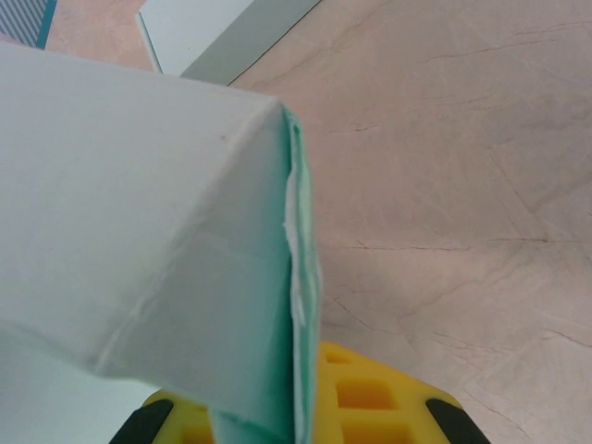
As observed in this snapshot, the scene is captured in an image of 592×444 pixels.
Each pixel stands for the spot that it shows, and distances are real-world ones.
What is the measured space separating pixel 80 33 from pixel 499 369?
572mm

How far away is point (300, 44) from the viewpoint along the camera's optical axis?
284 mm

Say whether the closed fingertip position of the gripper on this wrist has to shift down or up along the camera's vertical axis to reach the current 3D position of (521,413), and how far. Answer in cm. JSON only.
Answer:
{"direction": "down", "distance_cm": 6.0}

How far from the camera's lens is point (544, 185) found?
189 millimetres

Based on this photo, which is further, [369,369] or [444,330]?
[444,330]

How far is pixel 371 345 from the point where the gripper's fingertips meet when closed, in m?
0.144

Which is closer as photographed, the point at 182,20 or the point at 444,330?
the point at 444,330

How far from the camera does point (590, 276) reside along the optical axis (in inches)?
6.85

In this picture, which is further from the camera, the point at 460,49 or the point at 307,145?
the point at 307,145

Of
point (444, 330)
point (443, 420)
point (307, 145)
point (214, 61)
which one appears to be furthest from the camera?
point (214, 61)

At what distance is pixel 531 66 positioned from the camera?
0.656 ft

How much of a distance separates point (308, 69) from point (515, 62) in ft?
0.452

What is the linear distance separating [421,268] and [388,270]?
1.9cm

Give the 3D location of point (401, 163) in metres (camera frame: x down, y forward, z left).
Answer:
(-0.038, 0.229, -0.070)

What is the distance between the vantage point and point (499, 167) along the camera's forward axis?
0.201 metres

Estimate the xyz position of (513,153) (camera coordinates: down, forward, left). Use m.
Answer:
(-0.039, 0.198, -0.122)

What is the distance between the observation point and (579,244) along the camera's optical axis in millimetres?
178

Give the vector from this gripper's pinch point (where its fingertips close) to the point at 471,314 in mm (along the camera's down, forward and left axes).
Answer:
(15, 105, -97)

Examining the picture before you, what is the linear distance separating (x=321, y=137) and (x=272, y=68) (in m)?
0.081

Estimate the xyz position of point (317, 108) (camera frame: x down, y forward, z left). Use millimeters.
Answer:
(-84, 267, -19)

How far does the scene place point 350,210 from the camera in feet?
0.797

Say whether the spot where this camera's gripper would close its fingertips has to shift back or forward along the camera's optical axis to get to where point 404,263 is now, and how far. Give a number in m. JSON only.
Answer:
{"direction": "forward", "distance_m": 0.127}

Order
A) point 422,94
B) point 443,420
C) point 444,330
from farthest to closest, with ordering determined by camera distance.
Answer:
point 422,94
point 444,330
point 443,420

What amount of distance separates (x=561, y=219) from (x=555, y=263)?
22mm

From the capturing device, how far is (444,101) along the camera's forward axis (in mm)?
221

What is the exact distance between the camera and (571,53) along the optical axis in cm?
19.1

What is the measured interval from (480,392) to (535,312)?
51 mm
